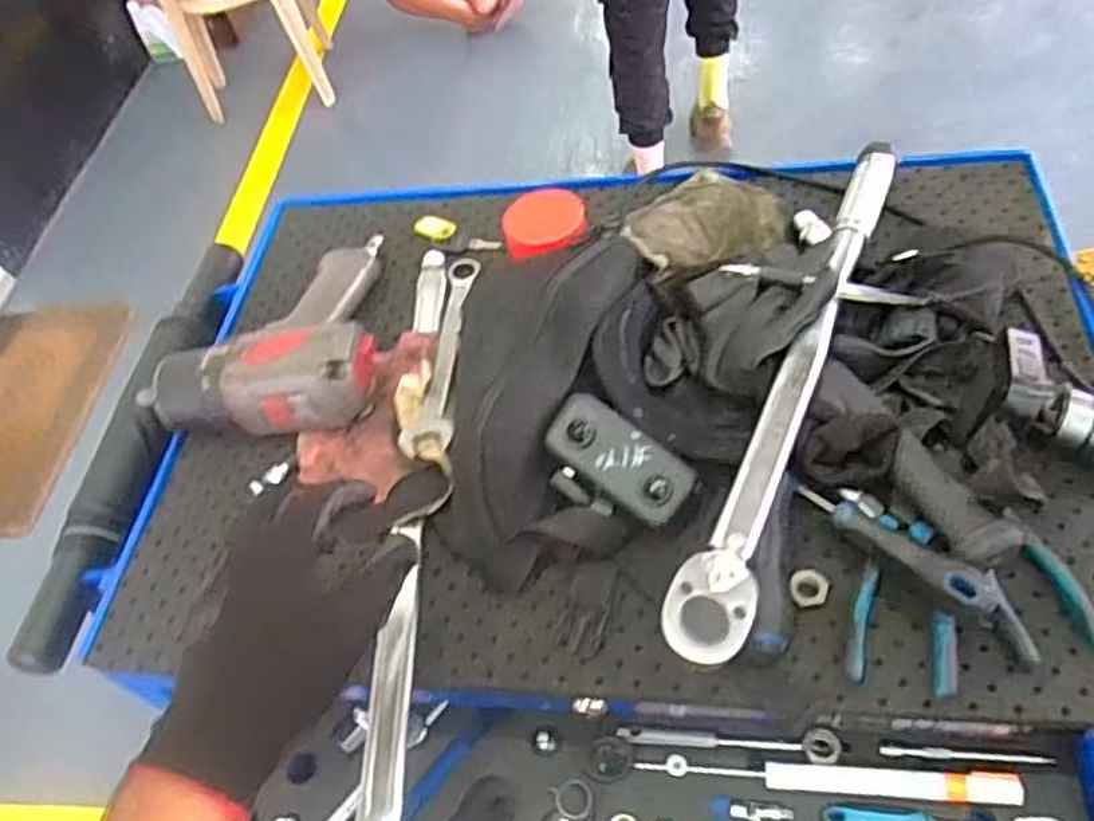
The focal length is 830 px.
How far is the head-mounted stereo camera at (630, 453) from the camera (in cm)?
52.2
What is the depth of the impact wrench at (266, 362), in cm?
65.4
